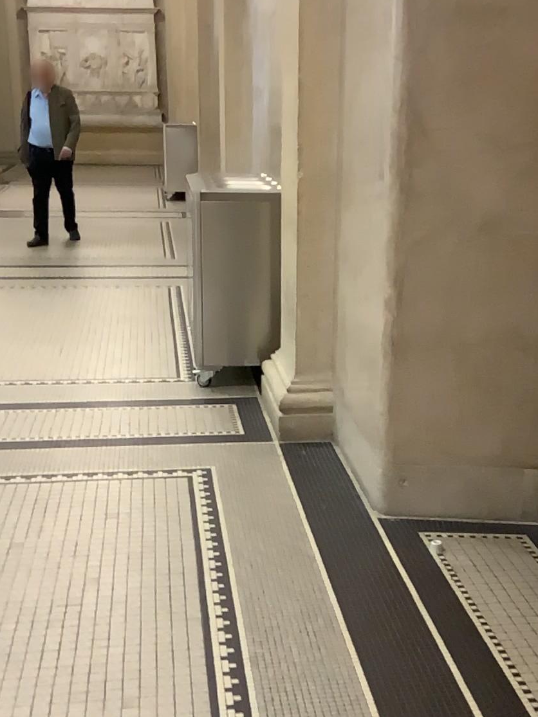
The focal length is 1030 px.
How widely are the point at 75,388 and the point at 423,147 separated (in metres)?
2.31

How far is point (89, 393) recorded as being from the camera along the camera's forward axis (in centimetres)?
498

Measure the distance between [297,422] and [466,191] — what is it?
1.60 meters

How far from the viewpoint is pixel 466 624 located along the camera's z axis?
117 inches

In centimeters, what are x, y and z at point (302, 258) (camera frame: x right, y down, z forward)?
(15, -45, 466)

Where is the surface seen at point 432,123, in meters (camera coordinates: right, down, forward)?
(0.53, -0.76, 3.40)

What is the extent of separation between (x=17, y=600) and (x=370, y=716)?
3.88ft

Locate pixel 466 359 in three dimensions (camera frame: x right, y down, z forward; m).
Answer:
(0.69, 0.00, 3.59)

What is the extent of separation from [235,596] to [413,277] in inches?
48.5

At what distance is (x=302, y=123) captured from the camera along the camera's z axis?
4.59m

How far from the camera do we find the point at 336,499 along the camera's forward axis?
154 inches

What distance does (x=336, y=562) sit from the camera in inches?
133

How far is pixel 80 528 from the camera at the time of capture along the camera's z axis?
3.62 m

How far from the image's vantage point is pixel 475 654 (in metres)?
2.81

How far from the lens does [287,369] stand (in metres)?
4.76

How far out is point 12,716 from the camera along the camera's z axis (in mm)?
2505
